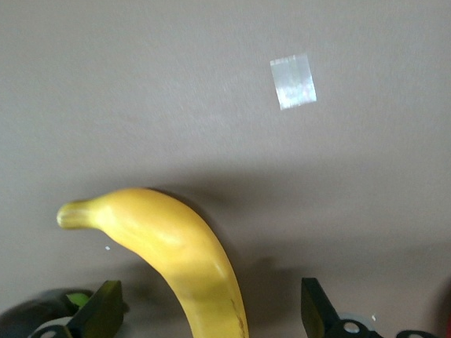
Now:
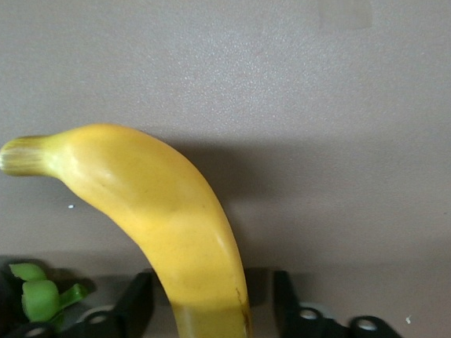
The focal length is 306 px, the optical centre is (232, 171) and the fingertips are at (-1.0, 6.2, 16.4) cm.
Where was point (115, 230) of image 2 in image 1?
[143, 263]
